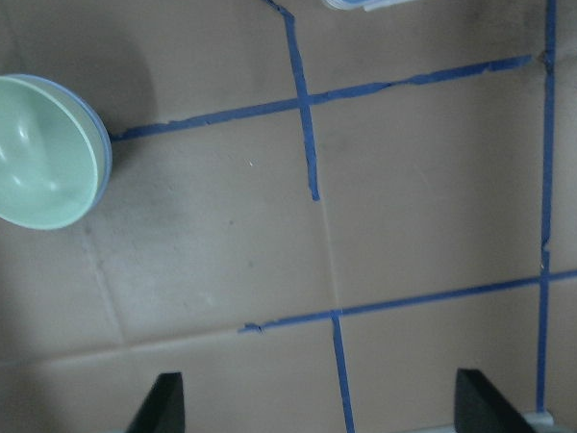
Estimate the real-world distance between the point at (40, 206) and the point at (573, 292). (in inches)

22.5 inches

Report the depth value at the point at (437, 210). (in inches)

18.3 inches

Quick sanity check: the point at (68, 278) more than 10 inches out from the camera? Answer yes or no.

yes

